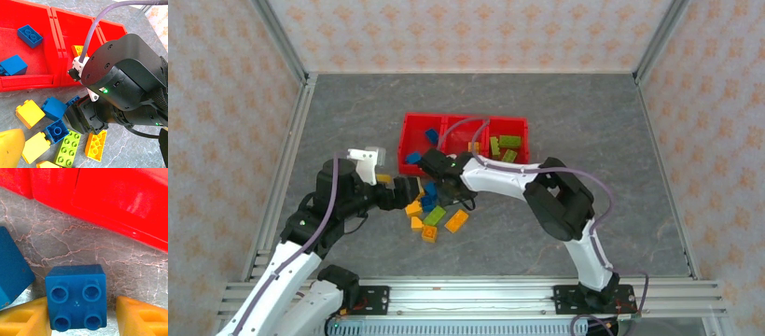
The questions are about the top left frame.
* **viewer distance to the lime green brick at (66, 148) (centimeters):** 25.4
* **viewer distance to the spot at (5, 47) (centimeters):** 30.6
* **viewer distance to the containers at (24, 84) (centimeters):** 25.8
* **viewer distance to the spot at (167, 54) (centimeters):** 69.4
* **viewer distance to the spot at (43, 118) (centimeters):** 28.2
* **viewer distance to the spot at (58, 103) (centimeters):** 27.7
